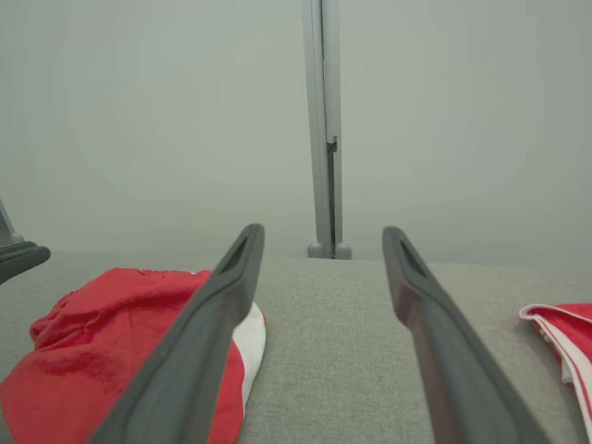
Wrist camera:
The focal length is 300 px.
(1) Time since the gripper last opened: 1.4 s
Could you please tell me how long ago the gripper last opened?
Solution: 1.4 s
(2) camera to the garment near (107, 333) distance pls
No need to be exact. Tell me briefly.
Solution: About 209 mm from the camera.
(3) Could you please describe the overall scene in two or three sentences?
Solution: Two grey gripper fingers reach out over a flat grey surface, with crumpled red and white fabric on the left and another piece of red and white fabric at the right edge. Behind the surface is a plain pale panel or wall with a vertical metal post in front of it. Part of a dark grey object also shows at the left edge.
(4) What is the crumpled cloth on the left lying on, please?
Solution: A grey surface
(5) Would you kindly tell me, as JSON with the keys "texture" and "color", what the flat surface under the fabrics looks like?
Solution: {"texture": "finely speckled", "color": "grey"}
